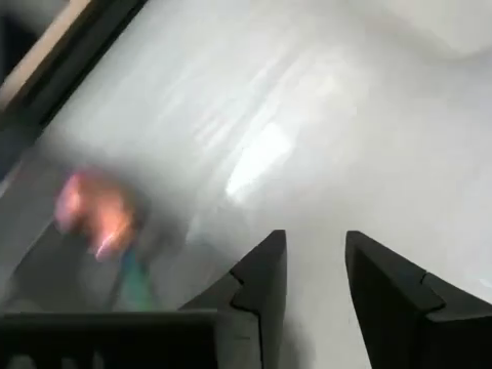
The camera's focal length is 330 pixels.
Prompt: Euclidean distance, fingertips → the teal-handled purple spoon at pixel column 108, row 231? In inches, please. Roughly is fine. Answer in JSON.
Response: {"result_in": 9}

